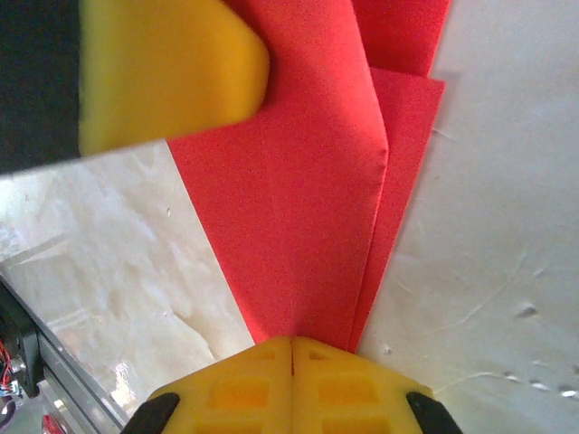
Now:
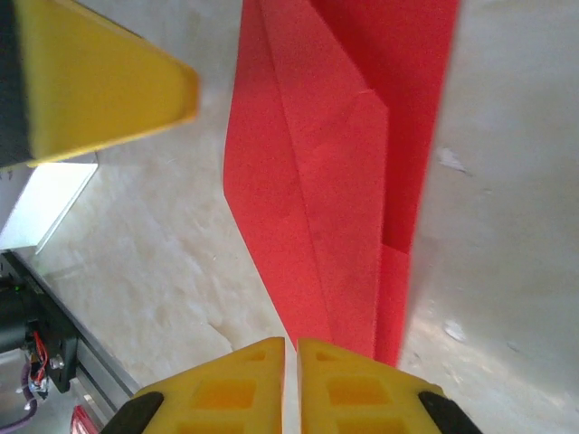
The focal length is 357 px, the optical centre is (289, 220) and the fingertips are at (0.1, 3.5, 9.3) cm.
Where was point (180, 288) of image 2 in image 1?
[131, 264]
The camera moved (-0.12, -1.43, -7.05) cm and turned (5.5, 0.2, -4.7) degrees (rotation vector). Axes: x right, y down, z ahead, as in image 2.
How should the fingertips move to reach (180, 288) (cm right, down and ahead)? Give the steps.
Match in image 1: (131, 264)
Lens distortion: small
Corrected for the turn = (131, 264) rotated by (-5.5, -0.2, 4.7) degrees = (123, 286)
Parallax in x = 123 - 180 = -57 px
Pixels from centre = 123 - 289 = -166 px
Depth = (focal length · move right - pixels from centre · move ahead) / parallax = (357 · (-0.12) - (-166) · (-7.05)) / (-57) = (-42.84 - 1170.3) / (-57) = -1213.14 / (-57) = 21.3 cm
Right of the camera = (x - centre x) · depth / focal length = (180 - 289) · 21.3 / 357 = -6.5 cm
Down from the camera = (y - centre y) · depth / focal length = (288 - 220) · 21.3 / 357 = 4.1 cm
From the fingertips = (right, down, depth) - fingertips = (-6.5, 4.1, 21.3) - (0.1, 3.5, 9.3) = (-6.6, 0.6, 12.0) cm
Between the fingers? no
